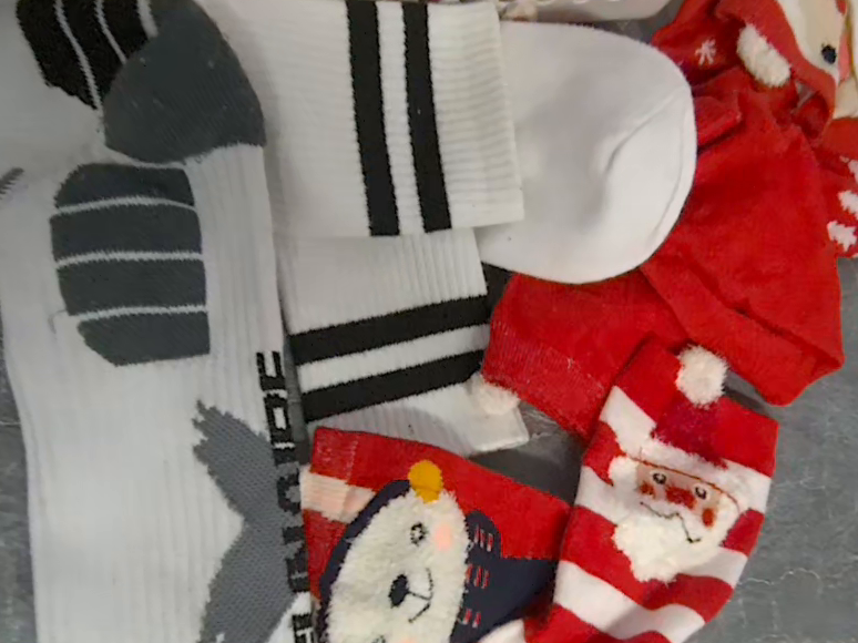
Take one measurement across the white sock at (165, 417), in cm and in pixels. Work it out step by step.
Real size ≈ 7.4 cm
Edge pixels: (24, 432), (285, 405)
Size in pixels = √((285 - 24)² + (432 - 405)²) = 262 px
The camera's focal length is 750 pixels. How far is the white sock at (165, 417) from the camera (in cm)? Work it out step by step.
Distance from the camera = focal length · real size / size in pixels = 750 · 7.4 / 262 = 21.2 cm
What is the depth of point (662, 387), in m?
0.269
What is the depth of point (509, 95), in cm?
25.9
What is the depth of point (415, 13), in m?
0.245
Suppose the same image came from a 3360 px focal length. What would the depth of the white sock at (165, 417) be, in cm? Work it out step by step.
Distance from the camera = focal length · real size / size in pixels = 3360 · 7.4 / 262 = 94.9 cm
